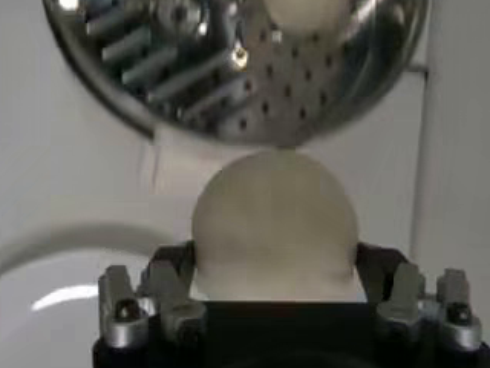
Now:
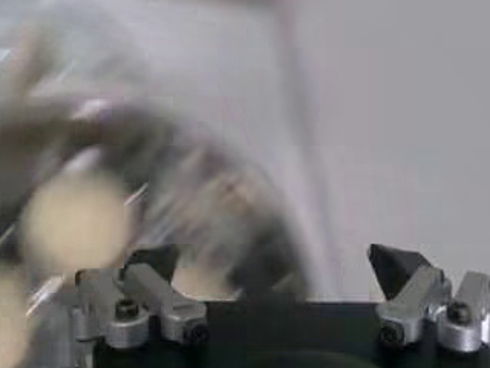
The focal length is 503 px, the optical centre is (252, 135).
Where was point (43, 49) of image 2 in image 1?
out of view
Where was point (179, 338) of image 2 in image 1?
on the gripper
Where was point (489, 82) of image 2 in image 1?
out of view
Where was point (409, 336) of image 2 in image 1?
on the gripper
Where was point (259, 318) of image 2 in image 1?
on the gripper
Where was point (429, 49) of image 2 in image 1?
out of view
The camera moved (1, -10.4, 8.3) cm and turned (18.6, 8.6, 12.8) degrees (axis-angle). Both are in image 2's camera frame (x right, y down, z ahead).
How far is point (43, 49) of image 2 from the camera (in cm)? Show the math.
Same point in image 1: out of view, so can't triangulate
Estimated depth ≈ 54.7 cm
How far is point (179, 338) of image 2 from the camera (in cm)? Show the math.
Same point in image 1: it moves with the camera, so can't triangulate
Estimated depth ≈ 14.4 cm
